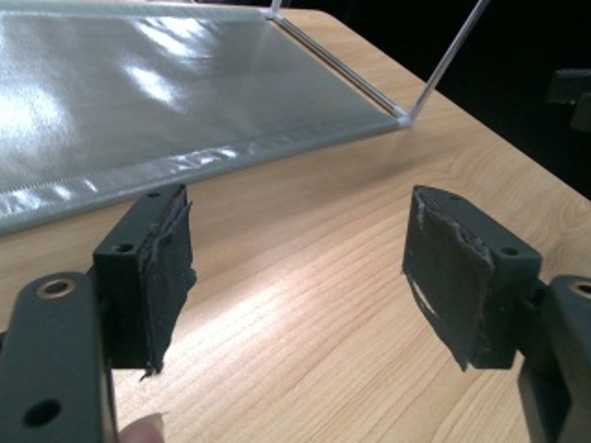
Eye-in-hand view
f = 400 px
Depth to the point at [102, 76], please. In mm, please.
Roughly 326 millimeters
Can you see whether the point at [191, 132] or the point at [365, 121] is farther from the camera?
The point at [365, 121]
Given the point at [367, 338] and the point at [252, 145], return the one closer to the camera.
The point at [367, 338]
From the viewpoint of this shot, is the point at [404, 204] under 270 millimeters away? Reply YES or NO.
NO
Find the distance between the point at [302, 241] and the camera. In mm, please.
Roughly 284 millimeters
